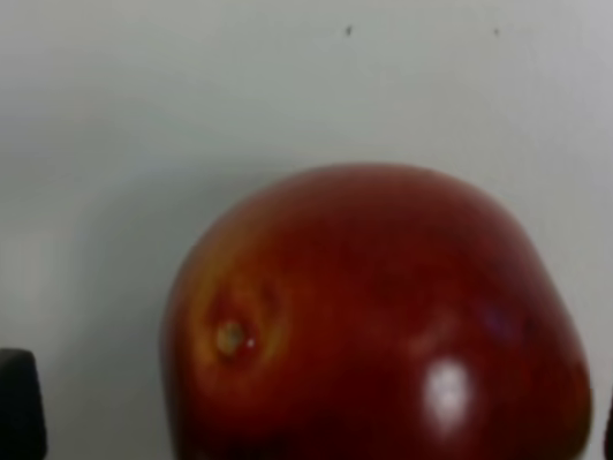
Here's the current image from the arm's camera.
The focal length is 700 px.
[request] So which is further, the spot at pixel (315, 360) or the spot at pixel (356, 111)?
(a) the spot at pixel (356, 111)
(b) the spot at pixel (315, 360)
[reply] (a)
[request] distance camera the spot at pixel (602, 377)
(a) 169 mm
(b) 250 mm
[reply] (a)
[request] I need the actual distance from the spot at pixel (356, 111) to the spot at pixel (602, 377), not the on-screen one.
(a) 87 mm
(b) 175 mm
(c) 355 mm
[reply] (a)
